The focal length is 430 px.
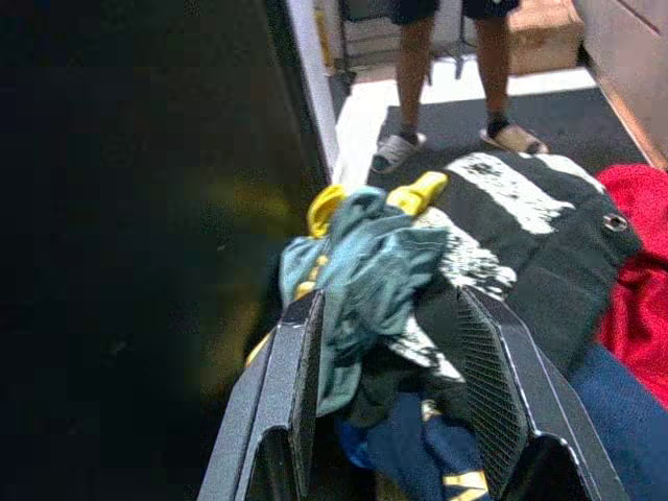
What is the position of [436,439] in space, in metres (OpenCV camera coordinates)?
(0.062, 0.120, 0.274)

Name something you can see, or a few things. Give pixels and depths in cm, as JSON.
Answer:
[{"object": "teal cloth", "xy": [366, 270], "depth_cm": 27.5}, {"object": "black-and-white patterned garment", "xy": [523, 240], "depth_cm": 29.4}]

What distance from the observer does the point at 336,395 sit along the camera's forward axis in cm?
30.3

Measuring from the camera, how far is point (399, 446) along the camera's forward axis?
30.6 cm

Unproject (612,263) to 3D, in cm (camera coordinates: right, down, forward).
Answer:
(17.7, 0.8, 27.7)

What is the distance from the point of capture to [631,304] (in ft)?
0.97

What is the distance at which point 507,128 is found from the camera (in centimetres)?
137.5

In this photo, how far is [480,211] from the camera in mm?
332

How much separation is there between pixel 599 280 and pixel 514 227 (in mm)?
65

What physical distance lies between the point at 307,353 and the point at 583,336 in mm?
220

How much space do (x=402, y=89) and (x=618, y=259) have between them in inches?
46.91

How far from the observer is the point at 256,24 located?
1.198 feet

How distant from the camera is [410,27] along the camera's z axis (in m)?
1.21

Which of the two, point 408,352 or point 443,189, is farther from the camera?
point 443,189

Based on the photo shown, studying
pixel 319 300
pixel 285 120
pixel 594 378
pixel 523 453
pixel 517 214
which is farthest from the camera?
pixel 285 120

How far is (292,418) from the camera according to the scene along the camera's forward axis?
71 mm

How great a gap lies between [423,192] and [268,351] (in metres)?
0.33

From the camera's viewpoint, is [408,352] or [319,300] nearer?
[319,300]
